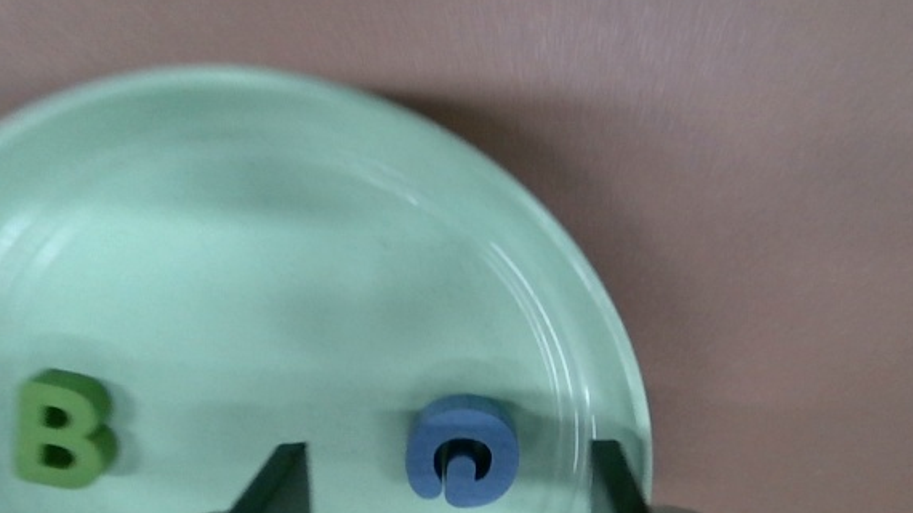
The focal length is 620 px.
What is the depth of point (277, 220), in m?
0.159
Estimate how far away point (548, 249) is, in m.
0.144
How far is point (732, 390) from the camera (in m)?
0.173
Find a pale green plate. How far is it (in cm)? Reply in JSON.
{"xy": [269, 255], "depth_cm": 16.2}
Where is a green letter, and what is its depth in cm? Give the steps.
Pixel: (66, 444)
Opposite edges: (65, 486), (69, 372)
Size in pixels = √((69 - 65)² + (486 - 372)²) = 114 px
True size ≈ 3.2 cm
Depth = focal length × true size / size in pixels = 620 × 3.2 / 114 = 17.4 cm
